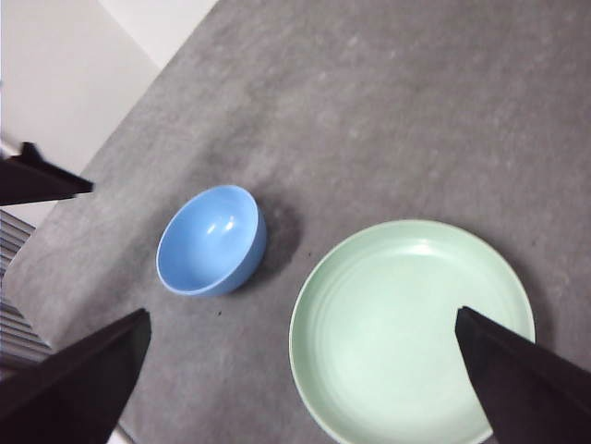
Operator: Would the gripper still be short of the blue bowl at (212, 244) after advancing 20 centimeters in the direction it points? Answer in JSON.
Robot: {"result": true}
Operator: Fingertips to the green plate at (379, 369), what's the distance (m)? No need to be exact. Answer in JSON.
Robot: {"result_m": 0.26}
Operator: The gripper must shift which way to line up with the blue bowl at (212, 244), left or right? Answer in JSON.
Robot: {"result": "left"}
